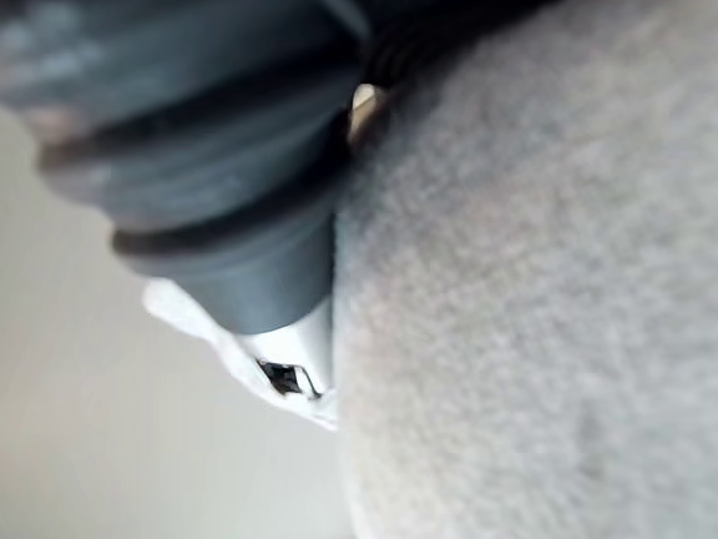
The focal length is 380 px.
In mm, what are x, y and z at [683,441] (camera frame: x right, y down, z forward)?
(43, 23, 50)

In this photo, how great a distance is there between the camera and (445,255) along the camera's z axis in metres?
0.07

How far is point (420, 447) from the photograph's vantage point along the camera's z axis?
7.1 cm

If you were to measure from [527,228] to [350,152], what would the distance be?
4.1 centimetres

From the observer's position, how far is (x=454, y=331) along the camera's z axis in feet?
0.22

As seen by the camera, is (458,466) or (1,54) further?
(458,466)

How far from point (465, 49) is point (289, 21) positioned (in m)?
0.04

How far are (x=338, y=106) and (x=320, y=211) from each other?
0.02 metres

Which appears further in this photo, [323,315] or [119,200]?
[323,315]

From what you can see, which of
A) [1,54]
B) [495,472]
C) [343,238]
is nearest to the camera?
[1,54]

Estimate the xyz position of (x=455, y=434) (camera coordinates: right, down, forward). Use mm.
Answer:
(17, 29, 67)

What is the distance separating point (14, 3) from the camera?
38 millimetres

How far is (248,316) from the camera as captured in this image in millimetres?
81

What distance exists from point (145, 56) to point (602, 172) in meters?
0.06

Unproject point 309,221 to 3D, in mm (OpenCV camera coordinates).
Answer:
(-9, -9, 70)

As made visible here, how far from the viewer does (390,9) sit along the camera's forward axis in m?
0.06

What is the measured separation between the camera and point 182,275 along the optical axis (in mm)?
68

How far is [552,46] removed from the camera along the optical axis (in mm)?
64

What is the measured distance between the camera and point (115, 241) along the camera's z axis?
0.07 meters

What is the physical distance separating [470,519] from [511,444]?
16mm

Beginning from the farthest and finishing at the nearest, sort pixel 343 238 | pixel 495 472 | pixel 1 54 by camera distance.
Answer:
pixel 343 238, pixel 495 472, pixel 1 54
